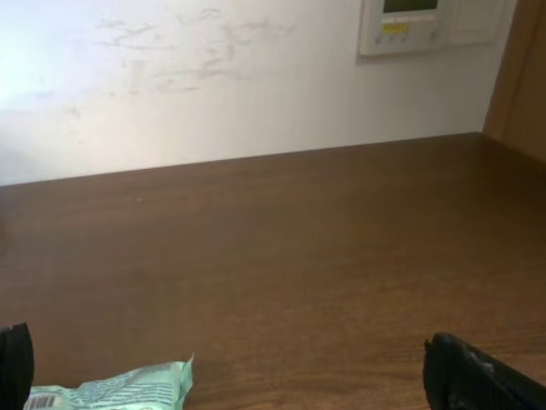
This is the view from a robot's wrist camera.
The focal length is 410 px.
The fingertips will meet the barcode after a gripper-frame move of 11.0cm left, 14.0cm down and 10.2cm forward.
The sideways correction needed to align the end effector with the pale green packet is 4.8cm left.
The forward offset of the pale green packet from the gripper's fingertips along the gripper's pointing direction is 8.5cm.
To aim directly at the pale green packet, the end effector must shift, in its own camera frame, down.
